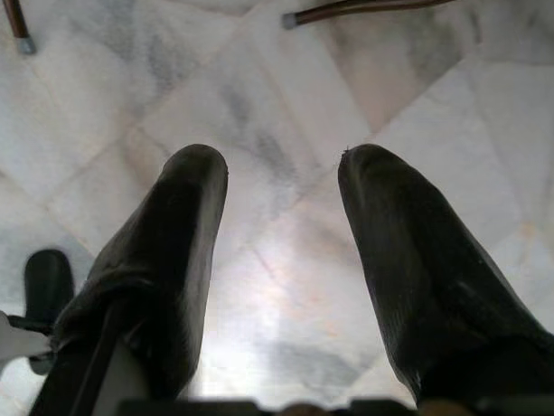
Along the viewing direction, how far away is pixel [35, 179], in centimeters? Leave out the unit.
58.2
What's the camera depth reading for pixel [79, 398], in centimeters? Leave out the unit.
6.5
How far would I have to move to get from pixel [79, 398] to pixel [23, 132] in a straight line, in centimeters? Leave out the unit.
65.6
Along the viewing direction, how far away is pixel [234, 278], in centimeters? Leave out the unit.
63.8
